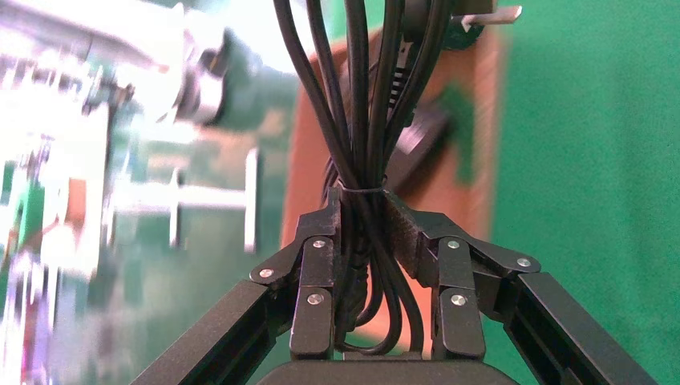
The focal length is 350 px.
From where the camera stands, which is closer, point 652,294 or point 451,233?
point 451,233

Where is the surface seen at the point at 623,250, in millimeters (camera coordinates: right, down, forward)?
(173, 33, 212)

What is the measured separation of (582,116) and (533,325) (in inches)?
7.56

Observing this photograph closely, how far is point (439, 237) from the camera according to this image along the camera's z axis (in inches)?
4.66

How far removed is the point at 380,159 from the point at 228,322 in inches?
3.33

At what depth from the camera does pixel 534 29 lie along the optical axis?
9.83 inches

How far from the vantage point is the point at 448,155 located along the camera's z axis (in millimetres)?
288

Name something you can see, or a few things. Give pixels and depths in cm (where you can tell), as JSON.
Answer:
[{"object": "power cord", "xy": [361, 121]}, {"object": "box", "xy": [309, 169], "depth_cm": 36.3}]

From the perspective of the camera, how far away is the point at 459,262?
0.347 ft

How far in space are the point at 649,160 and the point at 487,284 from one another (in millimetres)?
175

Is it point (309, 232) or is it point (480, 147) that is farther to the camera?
point (480, 147)

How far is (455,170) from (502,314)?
18.8 cm

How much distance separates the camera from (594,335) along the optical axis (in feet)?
0.27

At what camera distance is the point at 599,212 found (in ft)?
0.72

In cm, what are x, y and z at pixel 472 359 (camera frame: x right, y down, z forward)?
(3.0, 3.7, 7.8)

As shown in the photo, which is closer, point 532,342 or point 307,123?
point 532,342

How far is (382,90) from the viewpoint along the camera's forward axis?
13.1cm

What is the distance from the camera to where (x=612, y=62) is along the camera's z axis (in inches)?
8.65
